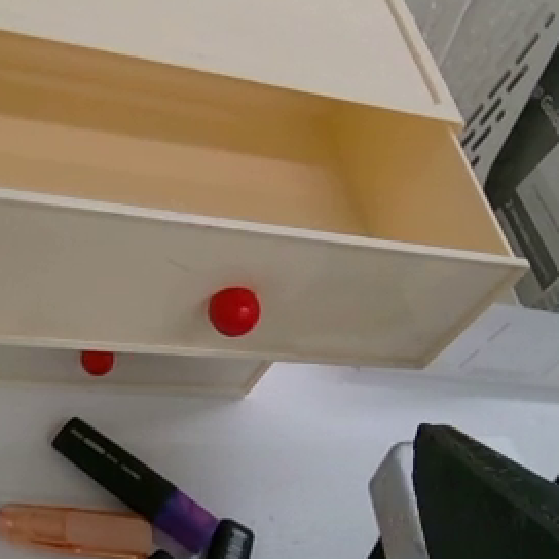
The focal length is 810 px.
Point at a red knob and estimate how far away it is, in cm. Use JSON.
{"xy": [233, 307], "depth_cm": 29.1}
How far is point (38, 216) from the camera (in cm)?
24.7
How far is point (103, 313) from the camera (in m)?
0.292
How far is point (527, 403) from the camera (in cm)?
63.8
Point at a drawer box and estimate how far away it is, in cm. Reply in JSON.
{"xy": [202, 40], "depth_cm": 31.7}
